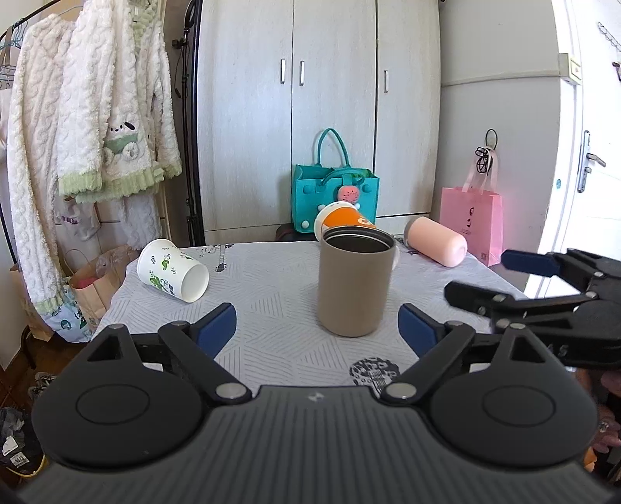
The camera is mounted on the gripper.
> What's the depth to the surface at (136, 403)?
4.8 centimeters.
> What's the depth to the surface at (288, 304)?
35.0 centimeters.
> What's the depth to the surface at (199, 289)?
35.0 centimeters.
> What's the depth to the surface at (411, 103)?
111.2 centimeters.
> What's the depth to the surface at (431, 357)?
7.3 centimeters.
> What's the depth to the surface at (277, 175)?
106.8 centimeters.
